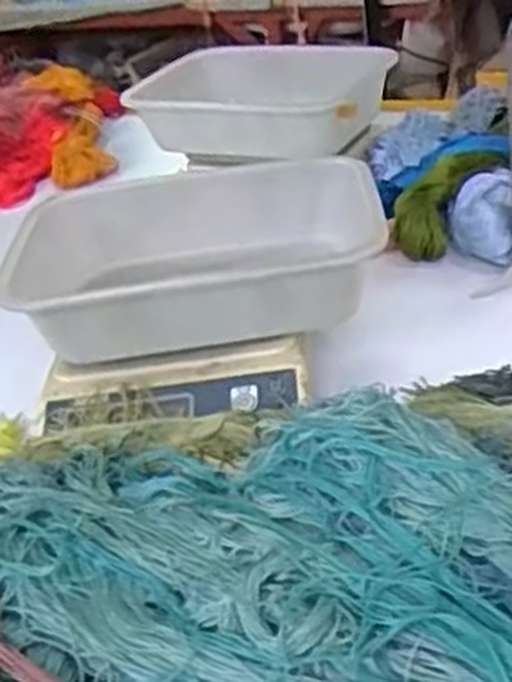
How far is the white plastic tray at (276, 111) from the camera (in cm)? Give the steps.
Opposite edges: (121, 100), (382, 100)
Actual size ≈ 29.8 cm
Size in pixels = 382 − 121 = 261 px
Focal length ≈ 950 px
Depth = focal length × actual size / size in pixels = 950 × 29.8 / 261 = 108.5 cm
